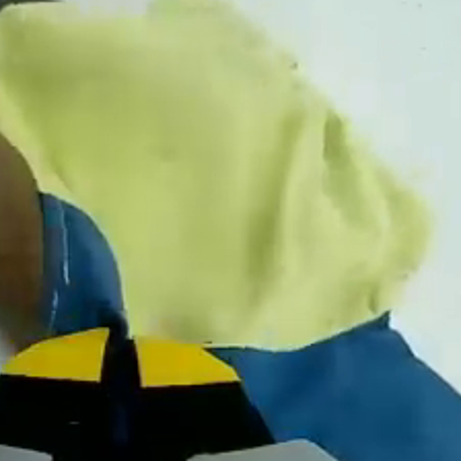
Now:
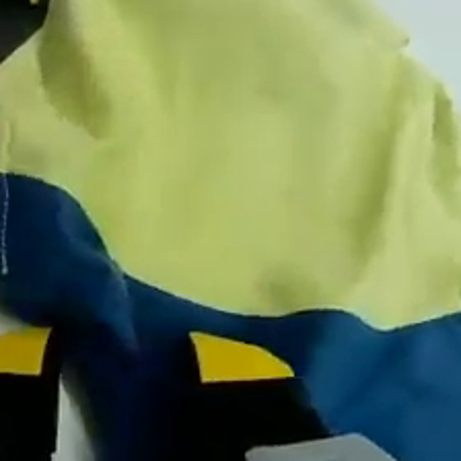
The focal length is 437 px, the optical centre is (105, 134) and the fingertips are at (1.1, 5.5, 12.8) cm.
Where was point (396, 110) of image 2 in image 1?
[285, 143]
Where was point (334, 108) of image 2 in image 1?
[225, 151]
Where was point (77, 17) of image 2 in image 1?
out of view
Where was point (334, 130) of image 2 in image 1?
[226, 174]
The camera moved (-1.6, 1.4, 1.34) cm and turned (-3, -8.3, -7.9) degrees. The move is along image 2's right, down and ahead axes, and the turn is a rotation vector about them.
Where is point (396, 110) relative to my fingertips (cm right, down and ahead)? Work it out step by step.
Match in image 1: (285, 143)
Lens distortion: too large to triangulate
Estimated depth ≈ 17.9 cm
Right of the camera ≈ 14.2 cm
Down from the camera ≈ -1.2 cm
Offset = (right, down, depth) - fingertips = (14.2, -1.2, 17.9) - (1.1, 5.5, 12.8) = (13.1, -6.7, 5.1) cm
Between the fingers? no
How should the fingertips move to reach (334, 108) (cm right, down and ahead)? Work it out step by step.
Match in image 1: (225, 151)
Lens distortion: too large to triangulate
Estimated depth ≈ 17.8 cm
Right of the camera ≈ 10.4 cm
Down from the camera ≈ -1.2 cm
Offset = (right, down, depth) - fingertips = (10.4, -1.2, 17.8) - (1.1, 5.5, 12.8) = (9.3, -6.7, 5.0) cm
Between the fingers? no
